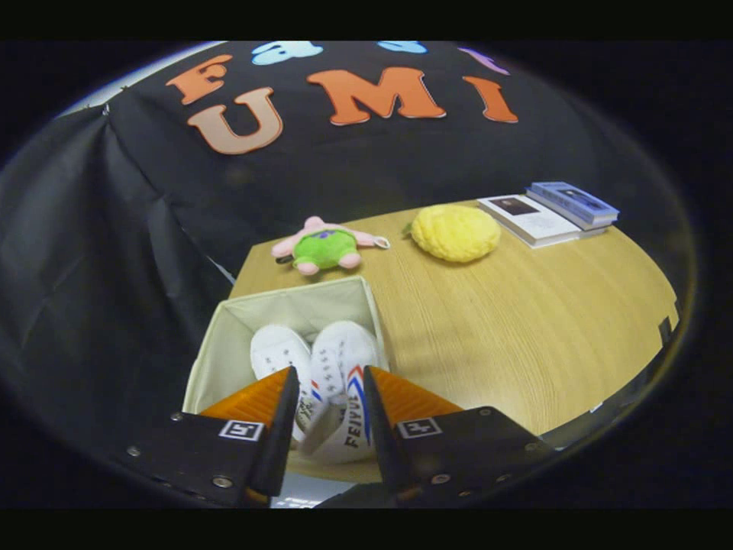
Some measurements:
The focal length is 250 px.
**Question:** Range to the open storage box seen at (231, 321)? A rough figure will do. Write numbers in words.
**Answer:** twenty-nine centimetres

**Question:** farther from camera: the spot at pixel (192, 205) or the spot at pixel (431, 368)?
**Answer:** the spot at pixel (192, 205)

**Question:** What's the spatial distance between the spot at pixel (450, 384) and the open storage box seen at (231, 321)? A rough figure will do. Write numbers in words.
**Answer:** thirty-one centimetres

